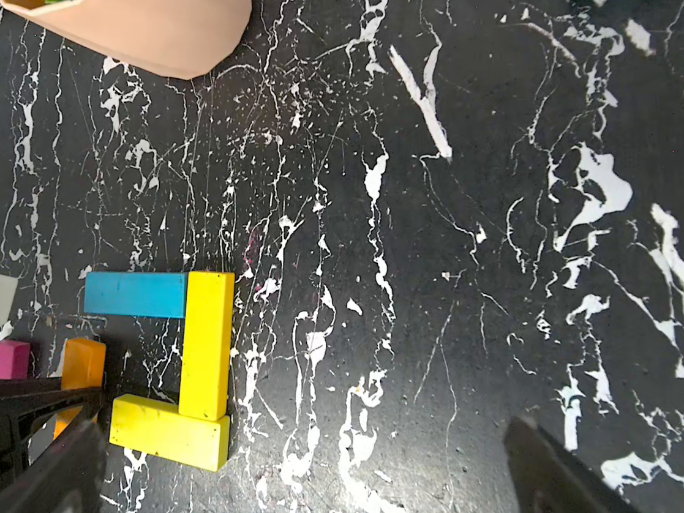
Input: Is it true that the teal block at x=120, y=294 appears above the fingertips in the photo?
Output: yes
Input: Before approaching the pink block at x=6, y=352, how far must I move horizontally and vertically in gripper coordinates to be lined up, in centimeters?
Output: 25.3 to the left / 16.3 down
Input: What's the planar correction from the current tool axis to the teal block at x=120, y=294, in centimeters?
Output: 14.4 to the left / 10.3 down
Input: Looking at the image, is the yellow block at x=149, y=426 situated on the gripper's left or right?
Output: left
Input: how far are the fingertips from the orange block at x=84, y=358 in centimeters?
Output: 27.4
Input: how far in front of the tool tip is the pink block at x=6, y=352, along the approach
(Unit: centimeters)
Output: 19.0
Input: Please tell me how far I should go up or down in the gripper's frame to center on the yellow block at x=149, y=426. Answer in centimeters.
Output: 16.7 down
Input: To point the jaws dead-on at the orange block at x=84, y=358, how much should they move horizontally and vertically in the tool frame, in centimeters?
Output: 16.9 to the left / 14.1 down
